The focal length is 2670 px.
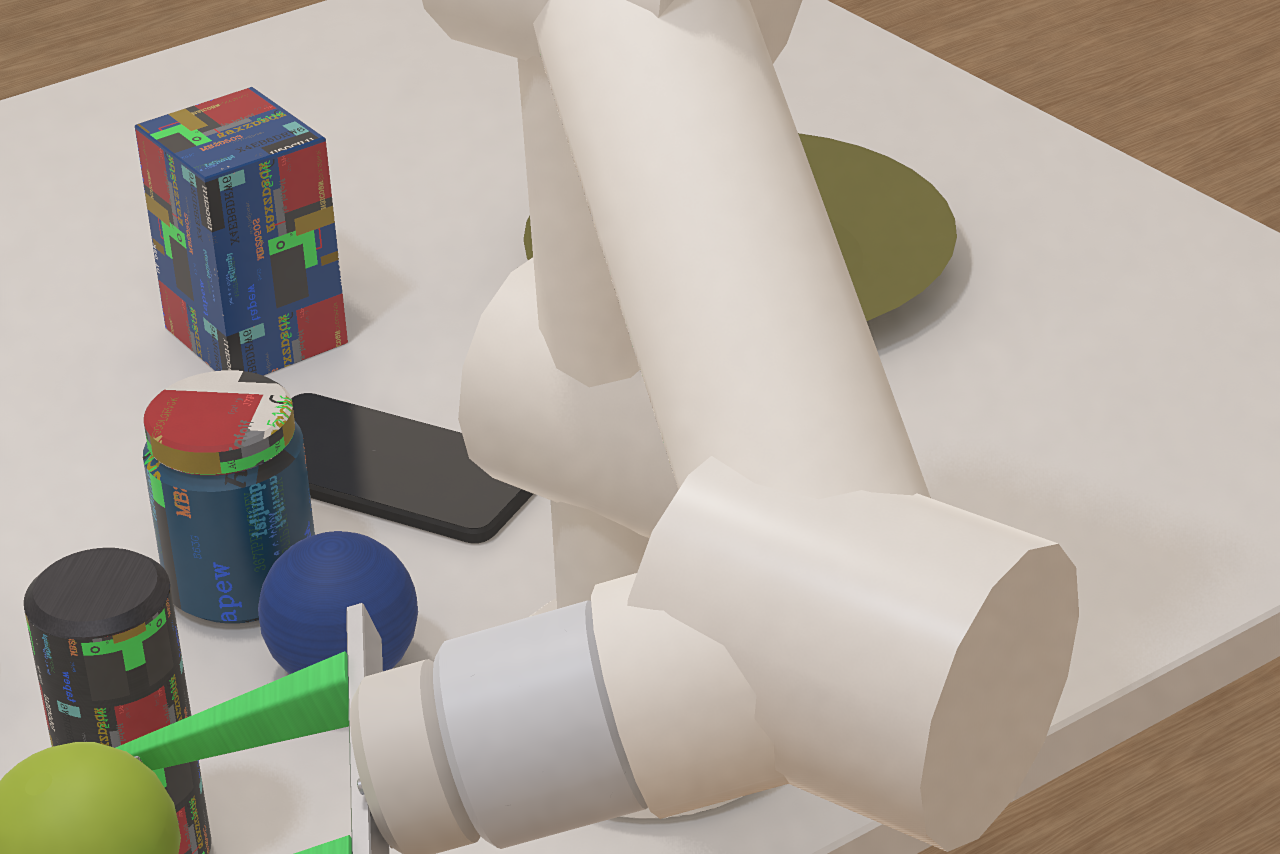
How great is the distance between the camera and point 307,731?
2.762ft

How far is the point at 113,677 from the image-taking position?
38.01 inches

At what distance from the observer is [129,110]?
1.596 meters

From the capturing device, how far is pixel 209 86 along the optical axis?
63.78 inches

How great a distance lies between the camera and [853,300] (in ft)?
2.720

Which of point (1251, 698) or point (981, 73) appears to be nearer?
point (1251, 698)

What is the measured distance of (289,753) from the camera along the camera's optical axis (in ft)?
3.600

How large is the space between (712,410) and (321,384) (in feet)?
1.852

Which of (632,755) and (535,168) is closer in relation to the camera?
(632,755)

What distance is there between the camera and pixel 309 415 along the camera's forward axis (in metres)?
1.295

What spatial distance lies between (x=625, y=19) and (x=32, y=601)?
0.311m

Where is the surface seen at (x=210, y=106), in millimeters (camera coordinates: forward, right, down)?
(1331, -214, -160)

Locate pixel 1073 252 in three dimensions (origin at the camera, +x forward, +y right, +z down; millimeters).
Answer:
(1418, 230, -93)

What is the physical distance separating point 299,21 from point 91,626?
0.809 m

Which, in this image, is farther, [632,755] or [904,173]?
[904,173]

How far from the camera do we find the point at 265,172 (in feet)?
4.224

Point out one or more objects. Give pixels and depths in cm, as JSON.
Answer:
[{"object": "ball", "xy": [324, 593], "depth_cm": 109.0}, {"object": "box", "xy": [243, 232], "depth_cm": 129.5}]

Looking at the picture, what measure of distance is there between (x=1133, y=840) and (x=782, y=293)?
1502 mm
